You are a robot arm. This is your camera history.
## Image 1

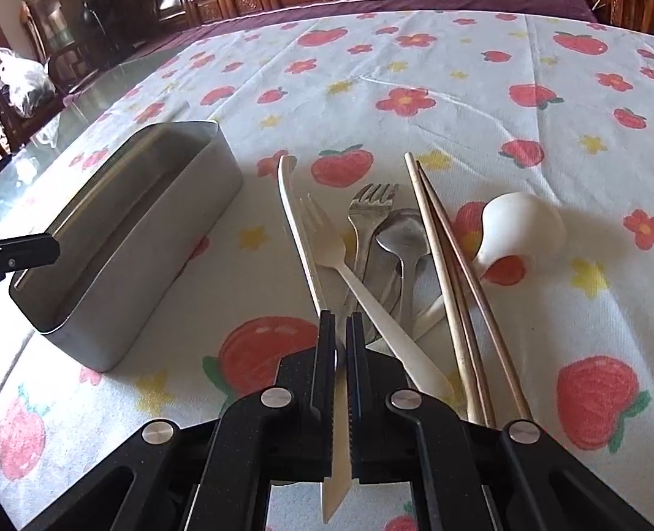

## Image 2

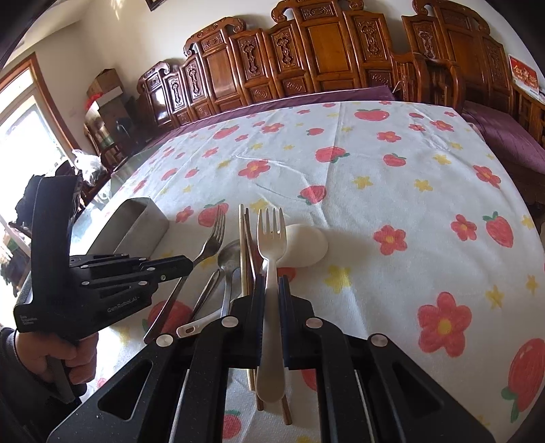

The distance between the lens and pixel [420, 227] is 17.6 centimetres.
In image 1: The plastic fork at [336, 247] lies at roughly 23.0 centimetres from the camera.
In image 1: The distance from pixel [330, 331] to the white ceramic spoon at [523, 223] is 13.5 centimetres.
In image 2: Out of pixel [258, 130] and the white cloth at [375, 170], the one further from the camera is pixel [258, 130].
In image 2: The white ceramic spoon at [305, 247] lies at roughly 18.6 centimetres from the camera.
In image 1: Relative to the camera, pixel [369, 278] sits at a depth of 22.0 centimetres.
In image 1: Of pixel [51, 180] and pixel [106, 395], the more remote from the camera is pixel [51, 180].
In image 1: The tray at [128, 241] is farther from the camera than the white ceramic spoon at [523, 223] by 2.9 centimetres.
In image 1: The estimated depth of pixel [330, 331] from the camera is 11.4 centimetres.
